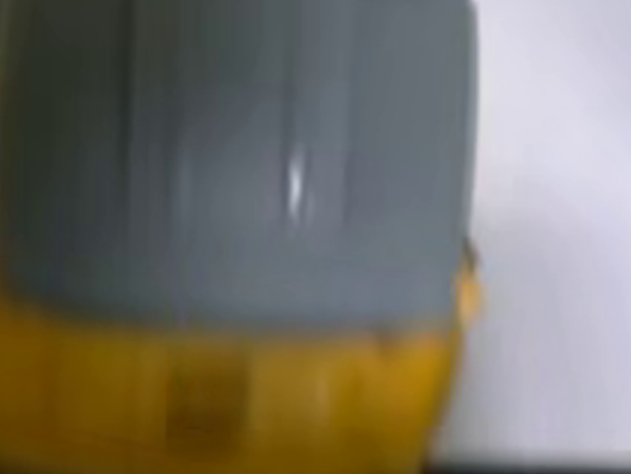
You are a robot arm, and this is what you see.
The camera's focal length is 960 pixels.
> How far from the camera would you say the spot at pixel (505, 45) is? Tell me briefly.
Maybe 156 millimeters.
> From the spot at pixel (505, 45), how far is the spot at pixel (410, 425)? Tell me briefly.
Around 78 millimeters.
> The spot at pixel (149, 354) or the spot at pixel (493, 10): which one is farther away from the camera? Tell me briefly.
The spot at pixel (493, 10) is further away.
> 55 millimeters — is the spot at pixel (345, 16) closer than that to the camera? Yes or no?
No
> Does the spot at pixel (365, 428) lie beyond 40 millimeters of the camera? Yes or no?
Yes
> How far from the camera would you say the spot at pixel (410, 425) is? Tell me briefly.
Maybe 98 millimeters.
